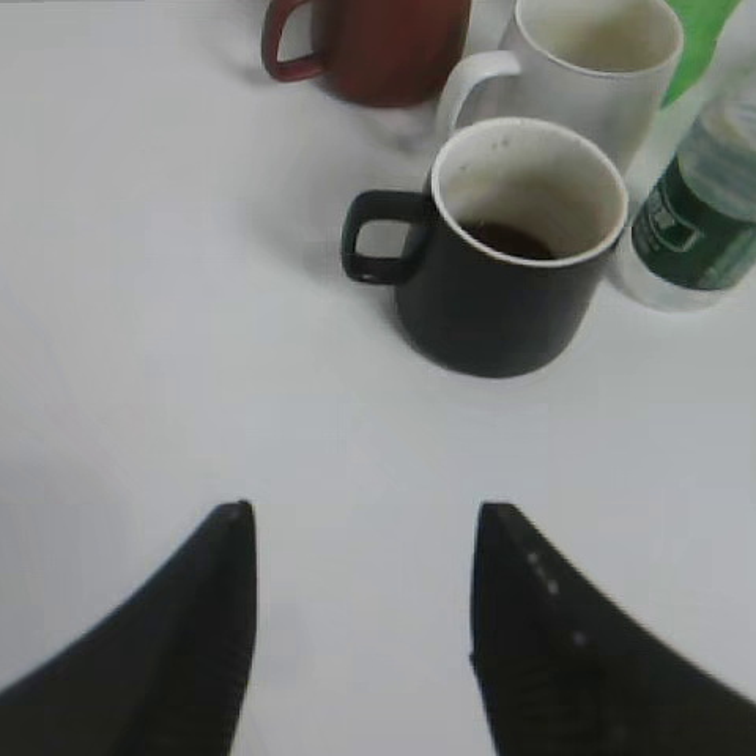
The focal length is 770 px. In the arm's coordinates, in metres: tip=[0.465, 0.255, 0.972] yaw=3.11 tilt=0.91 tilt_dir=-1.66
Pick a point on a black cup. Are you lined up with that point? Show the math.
Black cup: at (492, 314)
Spot straight below the gripper: (313, 717)
Error right in the image ≈ 0.069 m
Error up in the image ≈ 0.150 m
Image right, in the arm's axes = (cos(yaw), sin(yaw)) = (cos(3.11), sin(3.11)) = (-1.000, 0.032)
Image up, in the arm's axes = (-sin(yaw), cos(yaw)) = (-0.032, -1.000)
Move = error right × image right + error up × image up = 0.069 × (-1.000, 0.032) + 0.150 × (-0.032, -1.000) = (-0.074, -0.148) m
New position = tip + move = (0.465, 0.255) + (-0.074, -0.148) = (0.391, 0.107) m
Length of the move = √((-0.074)² + (-0.148)²) = 0.165 m
Lined up (within 0.02 m)? 0.165 ≥ 0.02, so no
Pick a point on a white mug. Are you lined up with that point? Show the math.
White mug: at (604, 46)
Spot straight below the gripper: (313, 717)
Error right in the image ≈ 0.142 m
Error up in the image ≈ 0.320 m
Image right, in the arm's axes = (cos(yaw), sin(yaw)) = (cos(3.11), sin(3.11)) = (-1.000, 0.032)
Image up, in the arm's axes = (-sin(yaw), cos(yaw)) = (-0.032, -1.000)
Move = error right × image right + error up × image up = 0.142 × (-1.000, 0.032) + 0.320 × (-0.032, -1.000) = (-0.152, -0.315) m
New position = tip + move = (0.465, 0.255) + (-0.152, -0.315) = (0.313, -0.060) m
Length of the move = √((-0.152)² + (-0.315)²) = 0.350 m
Lined up (within 0.02 m)? 0.350 ≥ 0.02, so no
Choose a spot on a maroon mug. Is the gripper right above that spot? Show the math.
Maroon mug: at (386, 54)
Spot straight below the gripper: (313, 717)
Error right in the image ≈ 0.029 m
Error up in the image ≈ 0.321 m
Image right, in the arm's axes = (cos(yaw), sin(yaw)) = (cos(3.11), sin(3.11)) = (-1.000, 0.032)
Image up, in the arm's axes = (-sin(yaw), cos(yaw)) = (-0.032, -1.000)
Move = error right × image right + error up × image up = 0.029 × (-1.000, 0.032) + 0.321 × (-0.032, -1.000) = (-0.039, -0.320) m
New position = tip + move = (0.465, 0.255) + (-0.039, -0.320) = (0.426, -0.065) m
Length of the move = √((-0.039)² + (-0.320)²) = 0.322 m
Lined up (within 0.02 m)? 0.322 ≥ 0.02, so no
